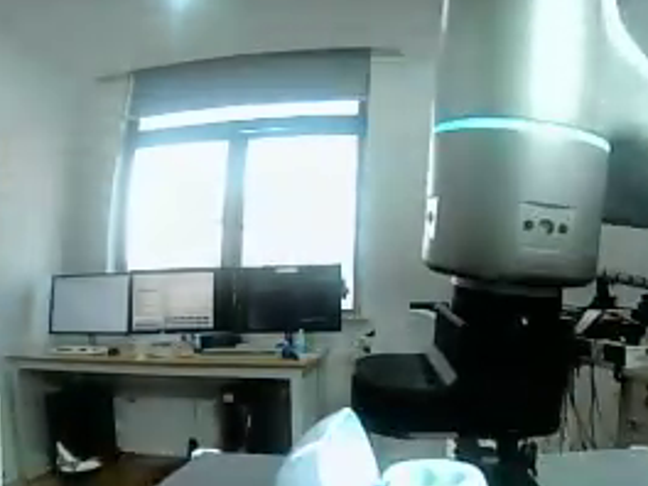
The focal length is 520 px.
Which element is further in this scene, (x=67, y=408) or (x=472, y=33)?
(x=67, y=408)

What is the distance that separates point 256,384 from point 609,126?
6.959ft

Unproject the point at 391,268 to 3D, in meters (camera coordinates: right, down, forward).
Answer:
(0.372, 0.142, 2.839)

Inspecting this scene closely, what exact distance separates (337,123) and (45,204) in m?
1.807

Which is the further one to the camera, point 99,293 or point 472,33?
point 99,293

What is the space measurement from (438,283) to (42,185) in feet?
7.802

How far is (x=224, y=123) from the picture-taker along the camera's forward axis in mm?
3198

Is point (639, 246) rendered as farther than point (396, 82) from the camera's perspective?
No

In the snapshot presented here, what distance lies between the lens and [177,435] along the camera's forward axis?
279.7 cm

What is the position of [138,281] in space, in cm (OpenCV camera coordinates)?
(-98.6, 16.4, 261.6)

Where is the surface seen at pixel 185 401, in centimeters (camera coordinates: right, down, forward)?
(-82.4, 86.7, 281.0)

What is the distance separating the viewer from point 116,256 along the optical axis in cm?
312.2

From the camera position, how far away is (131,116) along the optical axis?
10.582 ft

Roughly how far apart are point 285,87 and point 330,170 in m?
0.597

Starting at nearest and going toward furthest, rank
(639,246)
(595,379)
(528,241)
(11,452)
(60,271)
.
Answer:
(528,241) → (595,379) → (11,452) → (639,246) → (60,271)

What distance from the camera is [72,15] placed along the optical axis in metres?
2.555

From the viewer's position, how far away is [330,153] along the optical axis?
10.106 feet

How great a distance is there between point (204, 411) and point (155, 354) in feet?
2.245

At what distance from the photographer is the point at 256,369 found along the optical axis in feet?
6.796

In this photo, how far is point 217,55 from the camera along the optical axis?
3085 mm

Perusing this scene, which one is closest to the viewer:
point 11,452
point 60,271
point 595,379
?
point 595,379

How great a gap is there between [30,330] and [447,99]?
9.644 feet

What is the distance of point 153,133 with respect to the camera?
327.1 cm
